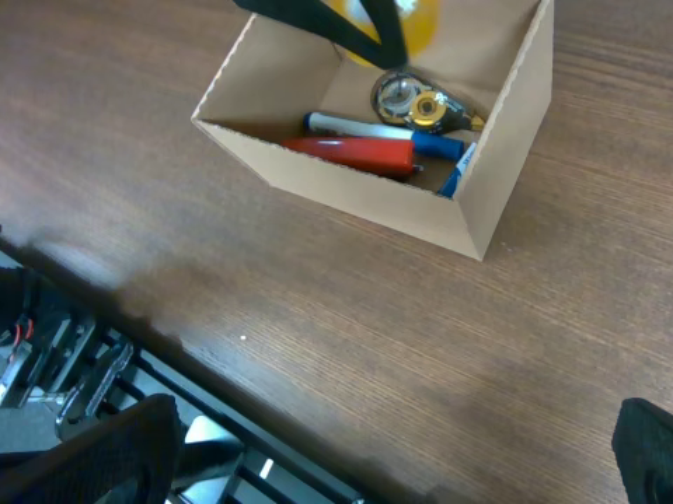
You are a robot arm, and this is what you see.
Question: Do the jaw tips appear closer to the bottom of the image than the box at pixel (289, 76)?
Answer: yes

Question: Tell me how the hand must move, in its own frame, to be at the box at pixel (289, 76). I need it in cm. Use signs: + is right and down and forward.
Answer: -8.8, -4.8, +30.4

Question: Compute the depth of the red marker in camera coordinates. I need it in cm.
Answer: 32.4

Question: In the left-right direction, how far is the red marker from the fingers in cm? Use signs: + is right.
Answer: -1.5

